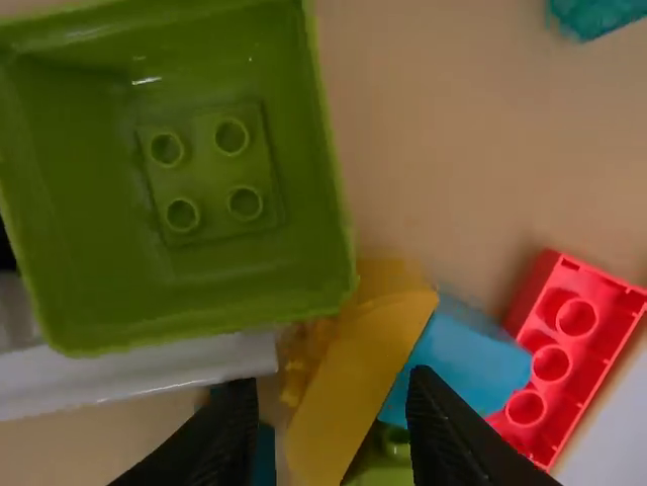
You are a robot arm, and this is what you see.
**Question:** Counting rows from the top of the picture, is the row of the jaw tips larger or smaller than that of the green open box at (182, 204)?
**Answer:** Larger.

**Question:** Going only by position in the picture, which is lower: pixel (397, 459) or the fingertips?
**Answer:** Pixel (397, 459).

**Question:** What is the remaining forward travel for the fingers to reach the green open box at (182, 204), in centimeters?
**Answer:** 3.4 cm.

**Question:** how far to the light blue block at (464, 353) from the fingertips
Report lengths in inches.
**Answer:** 1.3 in.

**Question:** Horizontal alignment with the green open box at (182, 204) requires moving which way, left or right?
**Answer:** Left.

